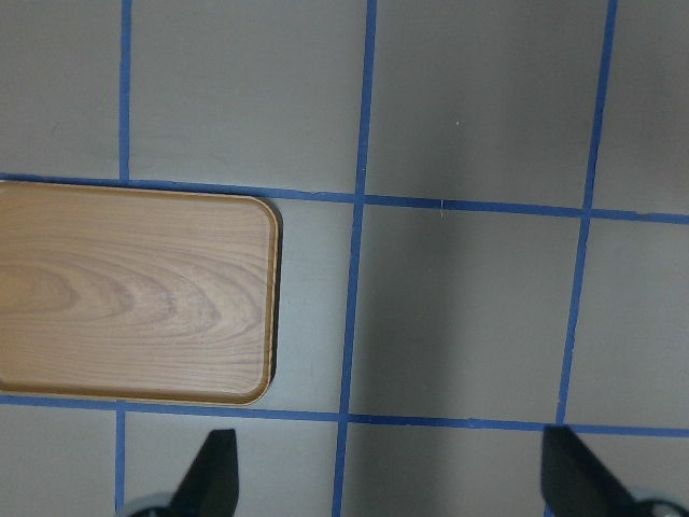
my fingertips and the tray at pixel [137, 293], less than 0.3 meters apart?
no
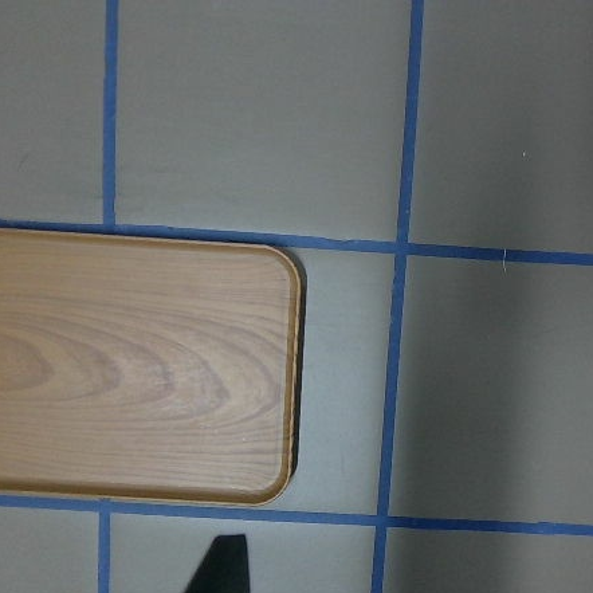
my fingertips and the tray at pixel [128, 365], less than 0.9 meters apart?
yes
